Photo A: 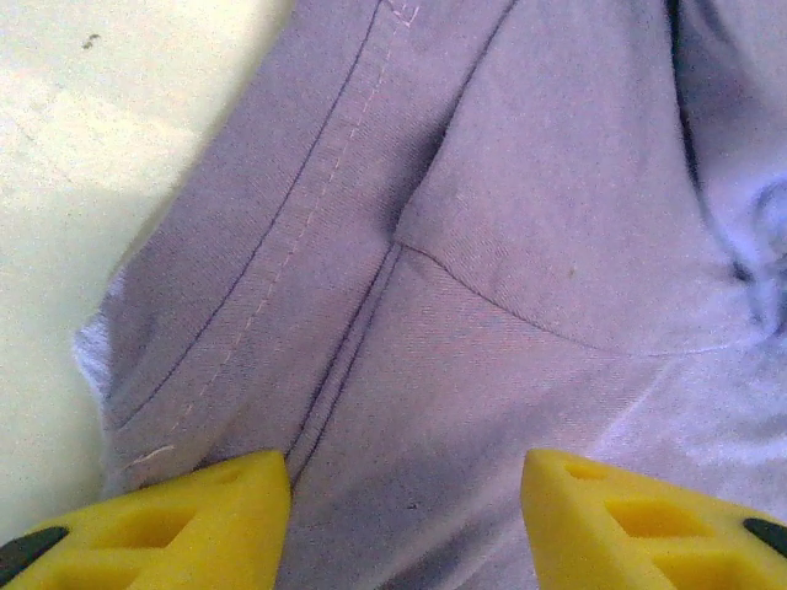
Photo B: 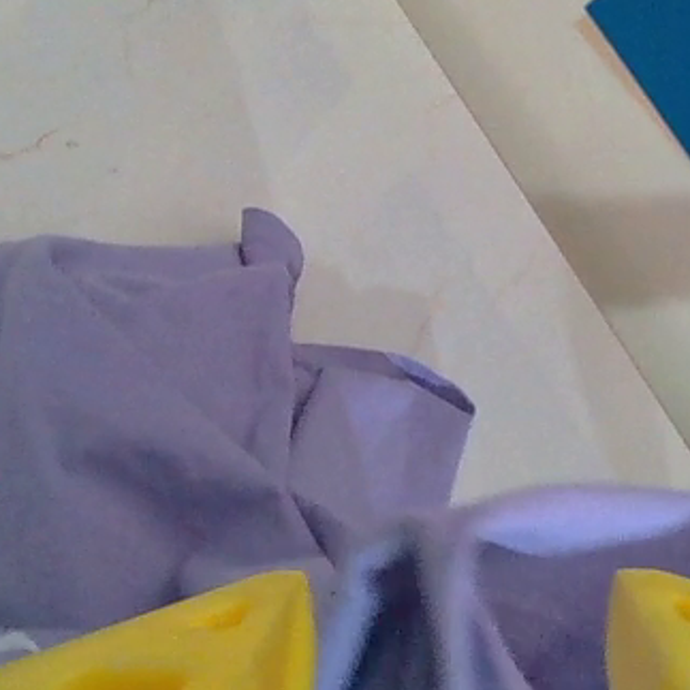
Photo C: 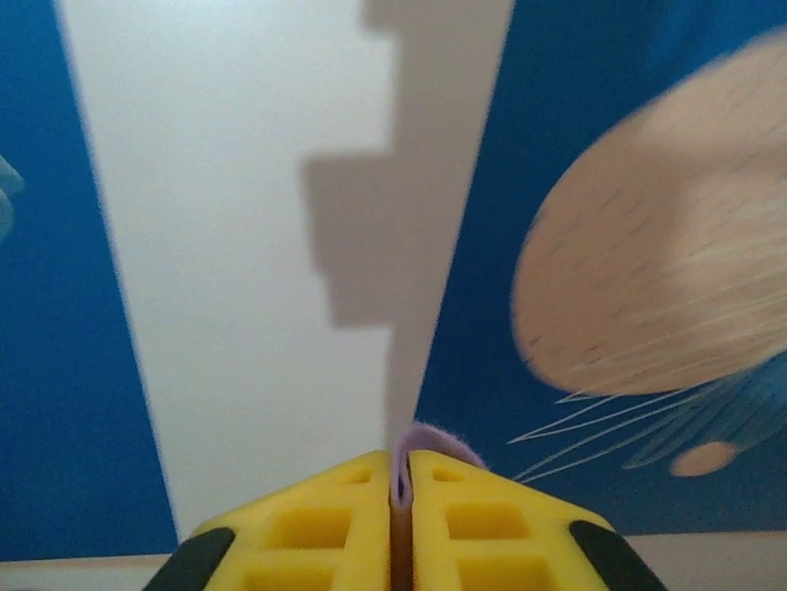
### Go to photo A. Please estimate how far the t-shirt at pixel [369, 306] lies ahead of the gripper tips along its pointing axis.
0.018 m

